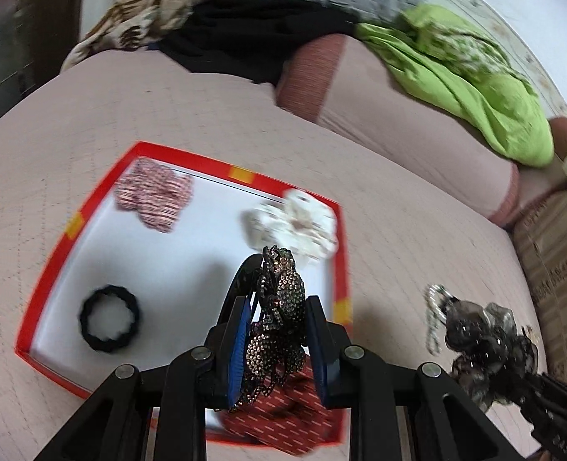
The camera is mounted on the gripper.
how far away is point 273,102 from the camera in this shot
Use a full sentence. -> Seen from the camera, point 273,102 lies at a depth of 516 millimeters.
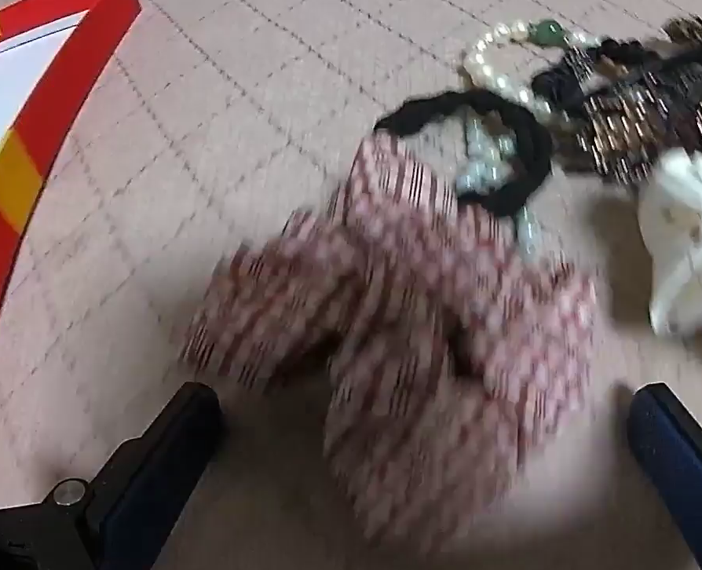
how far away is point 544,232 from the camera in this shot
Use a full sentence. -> Seen from the camera, point 544,232 lies at a depth of 123 millimeters.
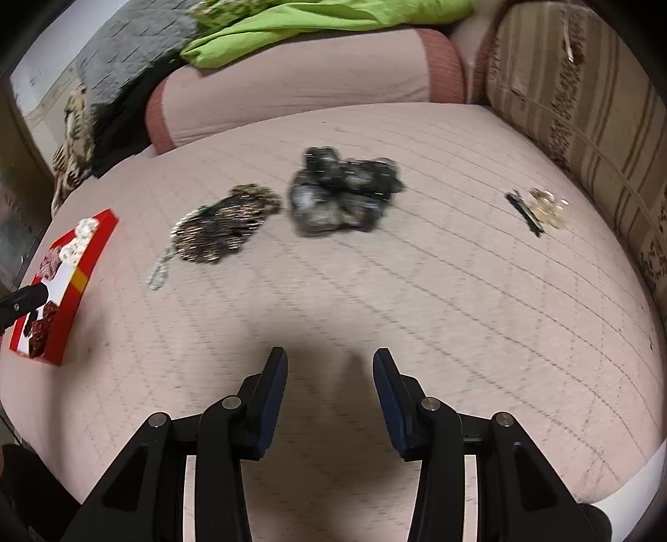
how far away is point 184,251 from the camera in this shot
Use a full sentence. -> Seen from the camera, point 184,251 lies at a depth of 222 millimeters.
